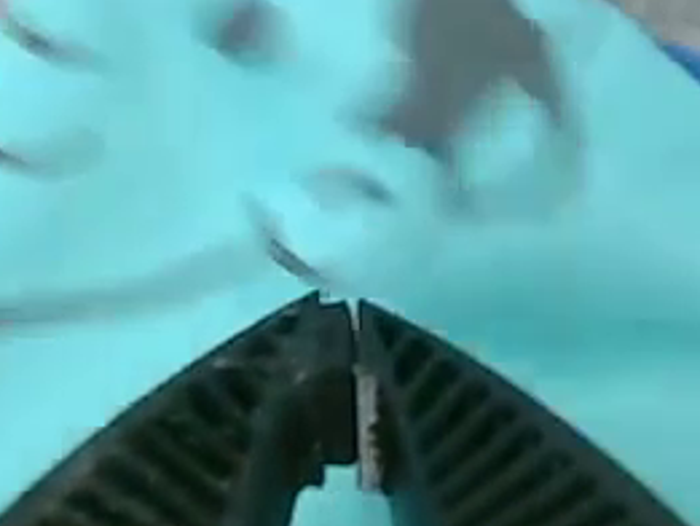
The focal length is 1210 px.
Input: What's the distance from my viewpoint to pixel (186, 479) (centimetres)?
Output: I'd say 10.7 centimetres.
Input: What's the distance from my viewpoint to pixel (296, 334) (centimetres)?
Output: Pixel (296, 334) sits about 12.8 centimetres away.
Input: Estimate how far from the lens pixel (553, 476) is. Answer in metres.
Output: It's 0.107 metres away.
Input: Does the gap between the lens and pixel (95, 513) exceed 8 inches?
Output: no
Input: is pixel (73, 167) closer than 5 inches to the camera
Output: no
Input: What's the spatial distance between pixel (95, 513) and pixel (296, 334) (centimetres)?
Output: About 3.2 centimetres, straight-line.
